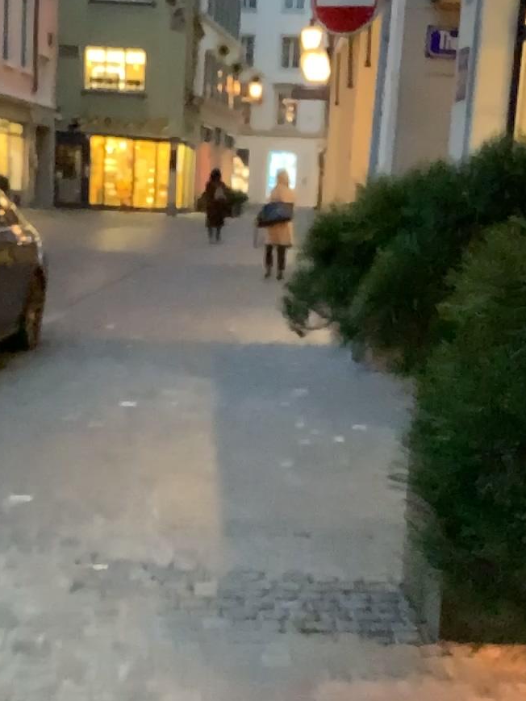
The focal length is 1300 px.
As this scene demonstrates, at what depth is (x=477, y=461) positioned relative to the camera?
4.99ft

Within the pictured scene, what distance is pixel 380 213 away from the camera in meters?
3.94

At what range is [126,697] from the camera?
10.9 ft

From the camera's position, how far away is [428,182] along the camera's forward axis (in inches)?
153

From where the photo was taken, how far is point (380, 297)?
12.5 ft

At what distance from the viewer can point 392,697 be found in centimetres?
338

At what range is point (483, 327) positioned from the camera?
1459mm

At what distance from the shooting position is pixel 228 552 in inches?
183
